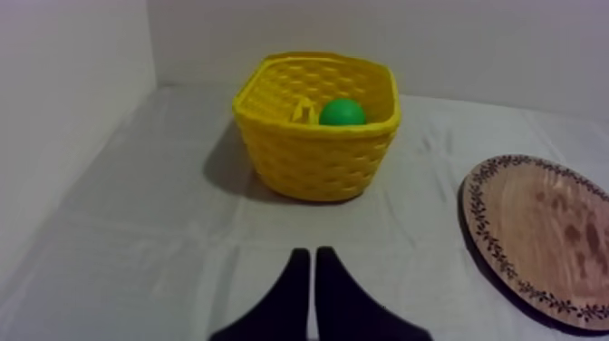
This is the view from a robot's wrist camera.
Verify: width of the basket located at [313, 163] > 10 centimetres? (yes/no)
yes

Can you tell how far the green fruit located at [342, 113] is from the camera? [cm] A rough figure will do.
48 centimetres

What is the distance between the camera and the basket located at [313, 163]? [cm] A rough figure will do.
38 centimetres

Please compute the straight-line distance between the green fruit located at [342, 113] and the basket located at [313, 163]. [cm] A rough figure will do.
13 centimetres

